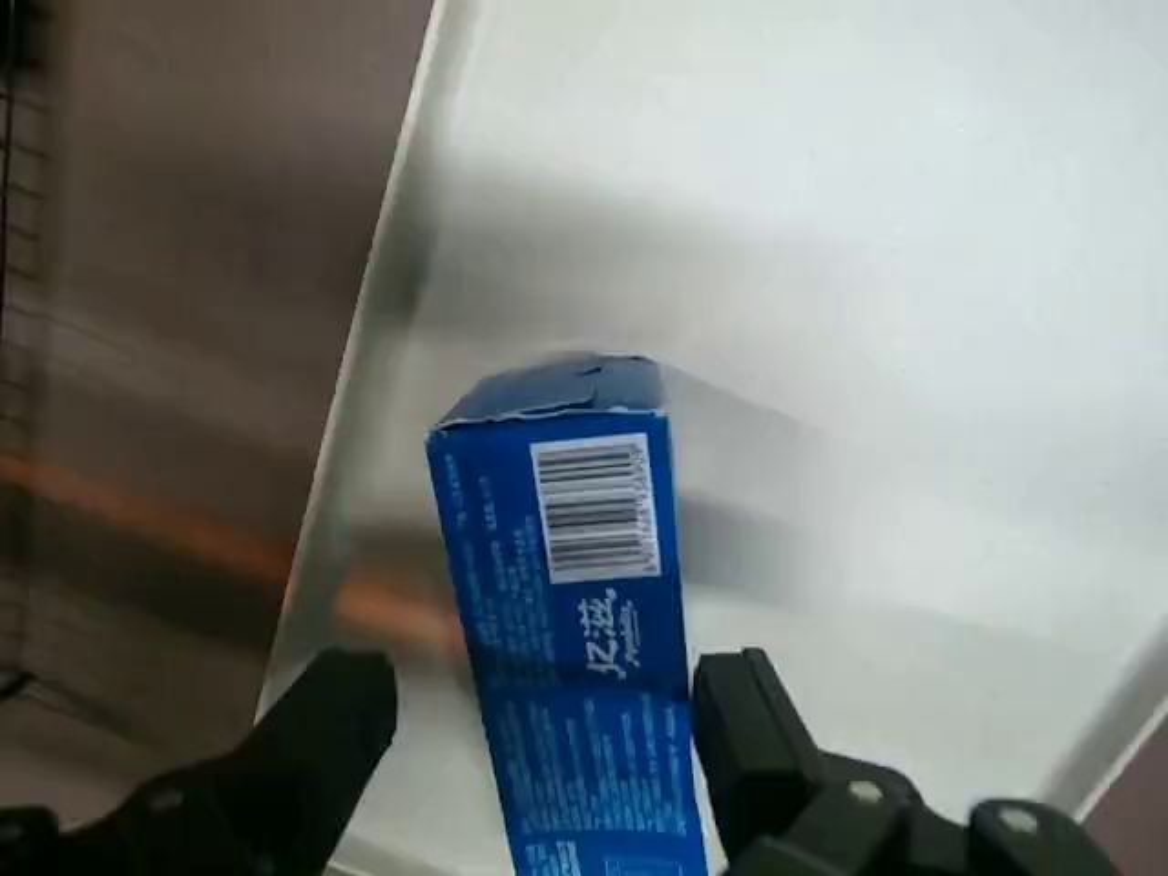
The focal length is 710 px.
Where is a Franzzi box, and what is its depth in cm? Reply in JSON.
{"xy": [550, 460], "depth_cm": 15.4}
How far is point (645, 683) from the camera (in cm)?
16.9
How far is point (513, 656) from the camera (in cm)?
17.0
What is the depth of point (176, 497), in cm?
23.9
